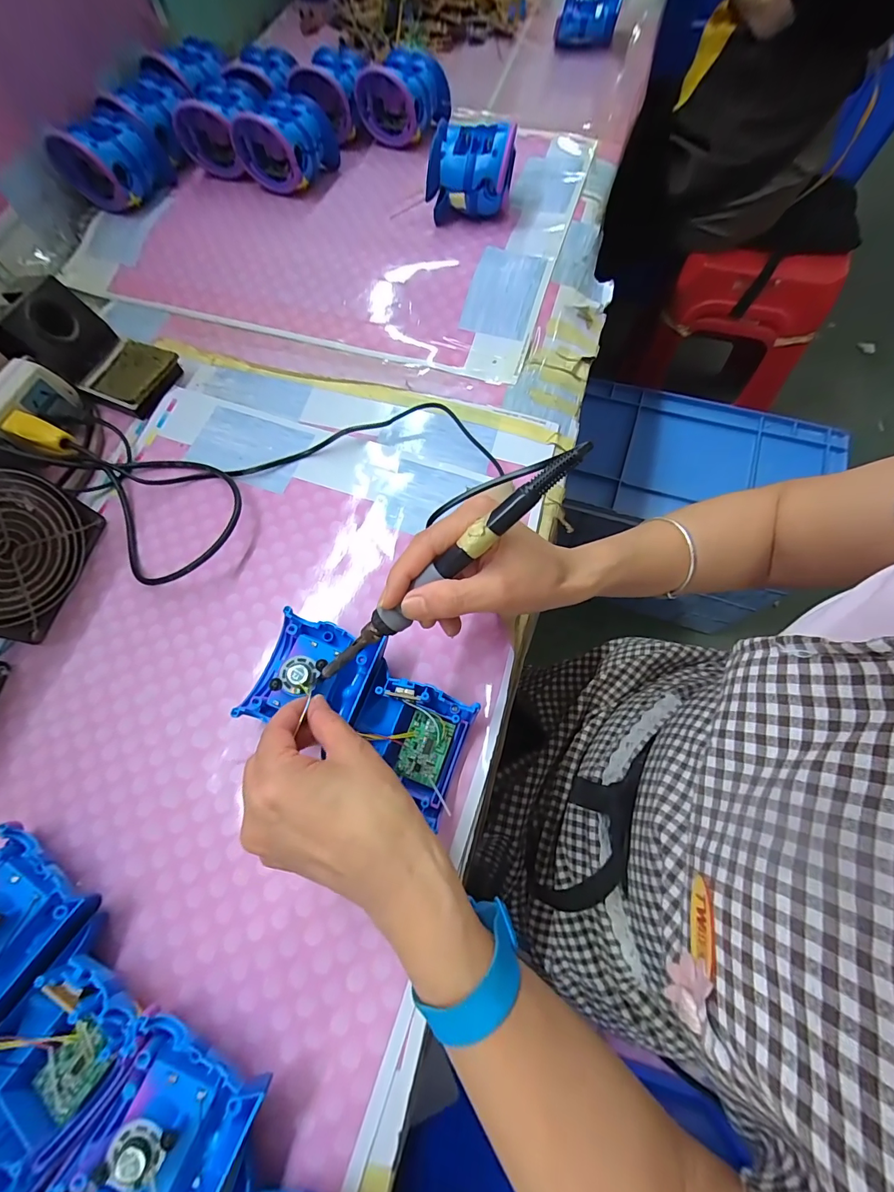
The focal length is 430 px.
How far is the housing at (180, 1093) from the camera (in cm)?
22.7
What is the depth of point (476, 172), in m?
0.43
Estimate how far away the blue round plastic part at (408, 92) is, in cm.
51.9
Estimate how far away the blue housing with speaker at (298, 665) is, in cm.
30.5
